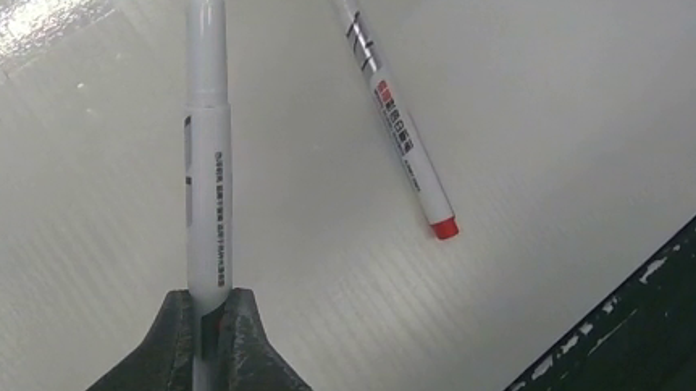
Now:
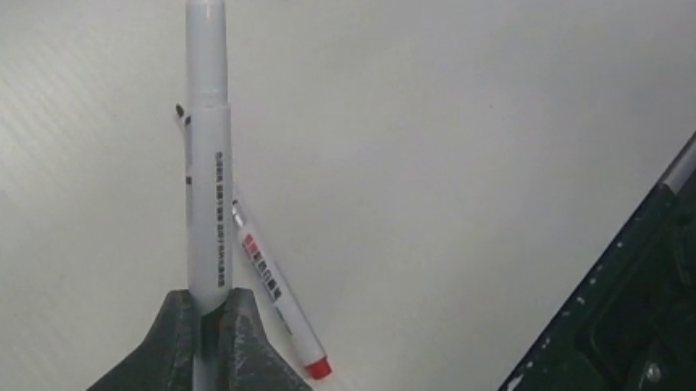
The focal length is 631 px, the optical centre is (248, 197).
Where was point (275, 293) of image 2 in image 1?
[406, 145]
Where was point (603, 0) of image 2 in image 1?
out of view
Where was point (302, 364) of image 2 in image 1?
[428, 222]
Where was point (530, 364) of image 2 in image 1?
[677, 247]
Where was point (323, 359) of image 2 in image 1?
[451, 219]
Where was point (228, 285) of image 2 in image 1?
on the gripper
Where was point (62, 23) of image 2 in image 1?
out of view
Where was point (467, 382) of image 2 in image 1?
[603, 258]
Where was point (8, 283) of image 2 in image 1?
[132, 114]
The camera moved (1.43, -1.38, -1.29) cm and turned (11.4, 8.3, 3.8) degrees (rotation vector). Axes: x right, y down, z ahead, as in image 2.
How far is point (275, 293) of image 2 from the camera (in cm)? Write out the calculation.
In image 1: (406, 145)
Lens distortion: small
Without the rotation = (406, 145) rotated by (-11.4, -8.3, -3.8) degrees = (312, 264)
Shift in x = 312 - 275 = 37 px
Pixels from centre = 312 - 248 = 64 px
Depth = (focal length × move right - pixels from centre × move ahead) / shift = (631 × 1.43 - 64 × (-1.29)) / 37 = (902.33 - (-82.56)) / 37 = 984.89 / 37 = 26.6 cm
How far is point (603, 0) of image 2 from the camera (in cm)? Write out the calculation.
In image 1: out of view, so can't triangulate
Depth by eye ≈ 40.9 cm
